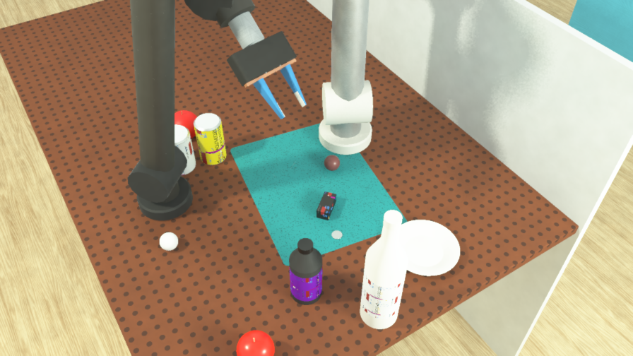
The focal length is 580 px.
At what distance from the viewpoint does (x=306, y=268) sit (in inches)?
43.25

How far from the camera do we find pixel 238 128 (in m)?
1.56

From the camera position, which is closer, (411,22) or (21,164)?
(411,22)

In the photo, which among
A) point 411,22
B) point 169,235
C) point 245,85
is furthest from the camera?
point 411,22

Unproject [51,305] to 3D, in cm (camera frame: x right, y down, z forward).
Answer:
(-90.8, 43.8, 198.1)

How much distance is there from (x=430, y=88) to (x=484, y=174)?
31.2 cm

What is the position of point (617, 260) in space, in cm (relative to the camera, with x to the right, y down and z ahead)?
(110.3, 30.2, 211.7)

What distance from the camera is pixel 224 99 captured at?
164.5 cm

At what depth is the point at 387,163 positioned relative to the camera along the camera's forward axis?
1.47 metres

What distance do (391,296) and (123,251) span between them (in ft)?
1.99

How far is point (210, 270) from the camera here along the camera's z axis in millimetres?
1242

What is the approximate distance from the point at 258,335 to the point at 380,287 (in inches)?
9.52

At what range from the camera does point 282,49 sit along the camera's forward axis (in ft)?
3.47

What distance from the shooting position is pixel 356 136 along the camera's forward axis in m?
1.49

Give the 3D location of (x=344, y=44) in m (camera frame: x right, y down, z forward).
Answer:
(0.063, -0.299, 1.297)

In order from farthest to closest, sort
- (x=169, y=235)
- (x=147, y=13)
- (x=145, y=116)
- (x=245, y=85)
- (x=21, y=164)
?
(x=21, y=164) > (x=169, y=235) > (x=145, y=116) > (x=245, y=85) > (x=147, y=13)

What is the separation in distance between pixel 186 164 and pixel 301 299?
421mm

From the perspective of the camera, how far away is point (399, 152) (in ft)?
4.91

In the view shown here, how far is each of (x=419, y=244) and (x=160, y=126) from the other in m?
0.61

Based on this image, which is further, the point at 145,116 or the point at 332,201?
the point at 332,201

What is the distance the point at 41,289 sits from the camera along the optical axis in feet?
6.65

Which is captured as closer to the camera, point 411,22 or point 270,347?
point 270,347

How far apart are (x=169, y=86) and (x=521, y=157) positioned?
33.35 inches
